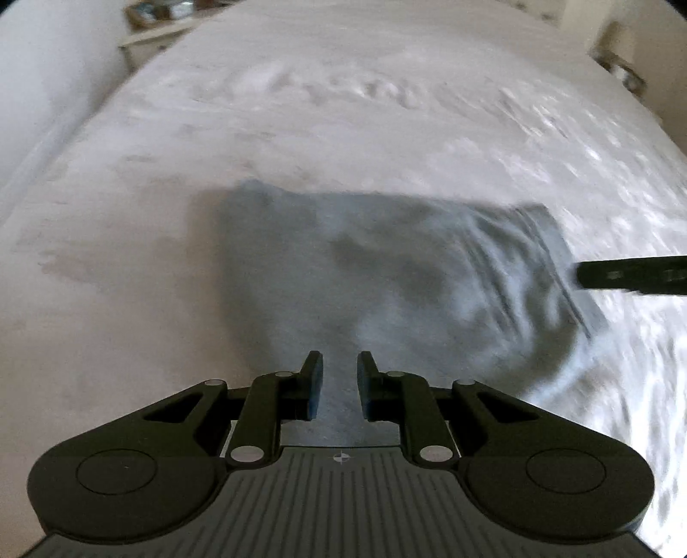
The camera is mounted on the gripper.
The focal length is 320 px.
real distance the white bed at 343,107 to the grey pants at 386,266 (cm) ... 26.3
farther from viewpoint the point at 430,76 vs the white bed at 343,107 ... point at 430,76
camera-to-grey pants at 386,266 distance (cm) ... 24.6
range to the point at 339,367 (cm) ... 21.0
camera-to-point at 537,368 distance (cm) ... 21.3
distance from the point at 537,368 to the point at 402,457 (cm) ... 20.8
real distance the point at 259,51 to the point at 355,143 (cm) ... 34.7
